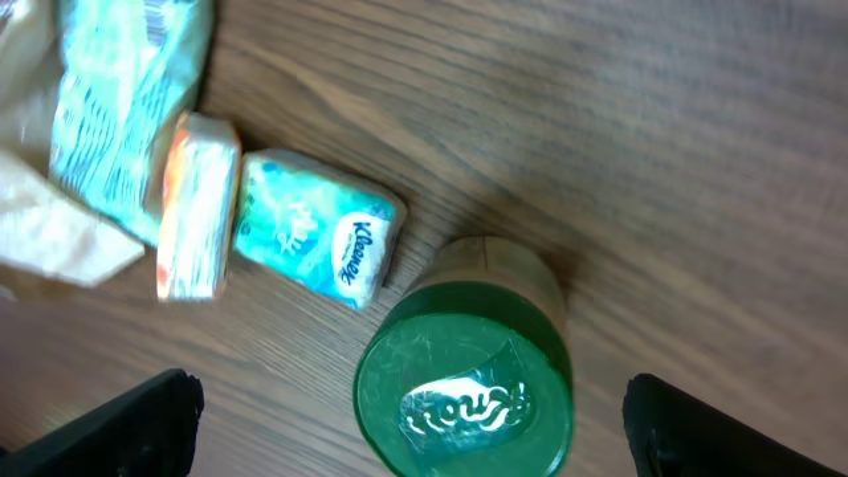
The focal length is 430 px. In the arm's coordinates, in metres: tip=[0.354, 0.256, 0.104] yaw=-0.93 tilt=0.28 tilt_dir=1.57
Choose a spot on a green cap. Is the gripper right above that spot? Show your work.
Green cap: pixel (464, 404)
Spot straight below the gripper: (440, 340)
Offset right in the image ≈ 0.008 m
Offset up in the image ≈ -0.018 m
Image right, in the arm's axes = (cos(yaw), sin(yaw)) = (cos(-0.93), sin(-0.93)) = (0.598, -0.802)
Image up, in the arm's axes = (-sin(yaw), cos(yaw)) = (0.802, 0.598)
Move = offset right × image right + offset up × image up = 0.008 × (0.598, -0.802) + (-0.018) × (0.802, 0.598) = (-0.010, -0.017) m
Goal = tip + move = (0.354, 0.256) + (-0.010, -0.017) = (0.344, 0.239) m
Distance to move = √((-0.010)² + (-0.017)²) = 0.01972 m
Lined up (within 0.02 m)? 0.01972 < 0.02, so yes
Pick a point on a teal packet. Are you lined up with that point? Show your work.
Teal packet: pixel (319, 220)
Spot straight below the gripper: (440, 340)
Offset right in the image ≈ -0.065 m
Offset up in the image ≈ 0.016 m
Image right, in the arm's axes = (cos(yaw), sin(yaw)) = (cos(-0.93), sin(-0.93)) = (0.598, -0.802)
Image up, in the arm's axes = (-sin(yaw), cos(yaw)) = (0.802, 0.598)
Move = offset right × image right + offset up × image up = -0.065 × (0.598, -0.802) + 0.016 × (0.802, 0.598) = (-0.026, 0.062) m
Goal = tip + move = (0.354, 0.256) + (-0.026, 0.062) = (0.328, 0.318) m
Distance to move = √((-0.026)² + 0.062²) = 0.067 m
Lined up (within 0.02 m)? 0.067 ≥ 0.02, so no
